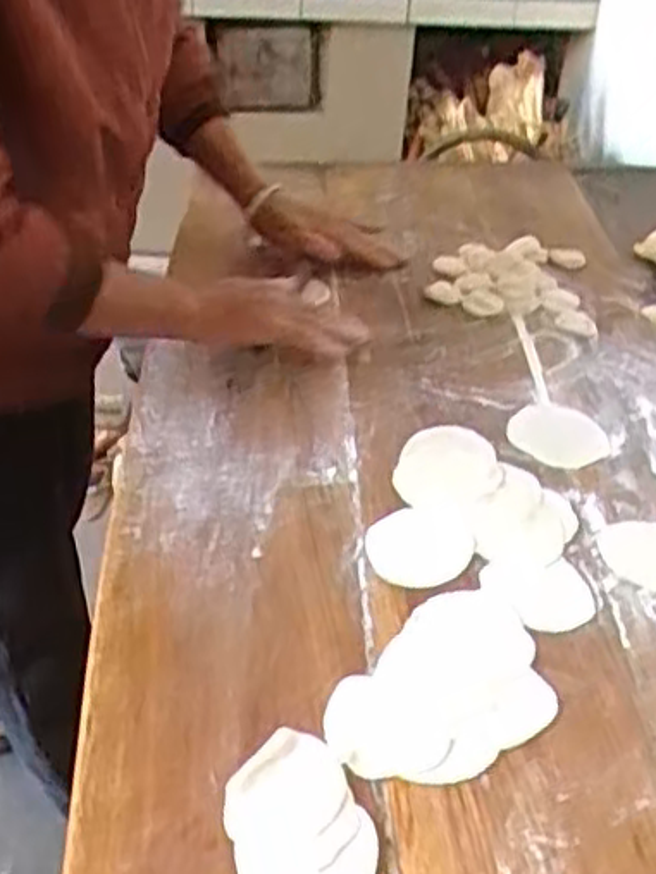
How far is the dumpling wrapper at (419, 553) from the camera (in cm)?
72.5
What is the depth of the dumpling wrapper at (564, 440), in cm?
84.3
